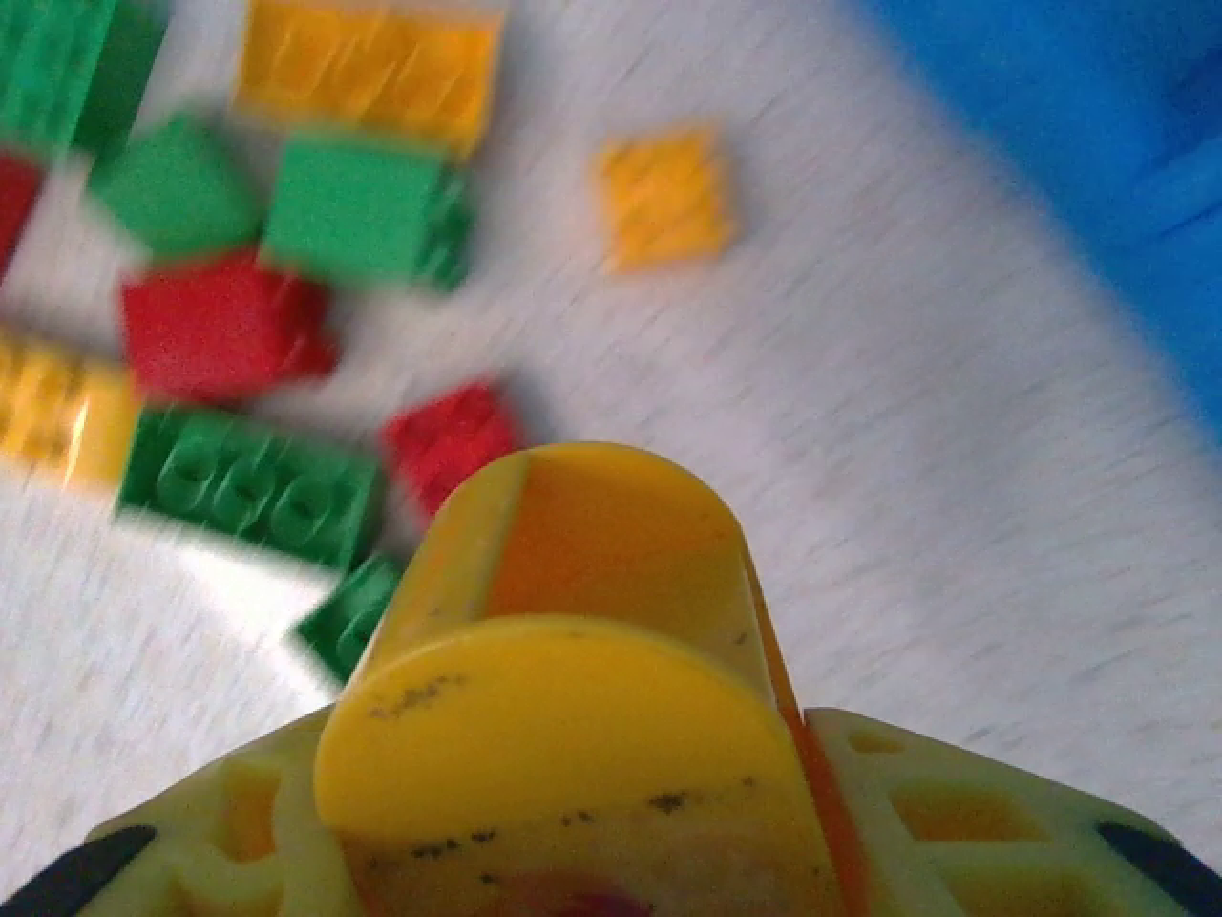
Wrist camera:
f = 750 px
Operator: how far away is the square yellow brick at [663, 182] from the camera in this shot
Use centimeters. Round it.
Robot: 19
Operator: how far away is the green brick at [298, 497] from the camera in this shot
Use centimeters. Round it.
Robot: 20
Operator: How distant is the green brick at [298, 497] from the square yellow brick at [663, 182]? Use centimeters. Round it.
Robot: 13
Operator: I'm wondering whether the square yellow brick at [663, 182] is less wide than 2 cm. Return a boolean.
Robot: false
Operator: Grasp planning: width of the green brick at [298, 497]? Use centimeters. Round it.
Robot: 3
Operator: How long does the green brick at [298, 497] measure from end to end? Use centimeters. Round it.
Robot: 7
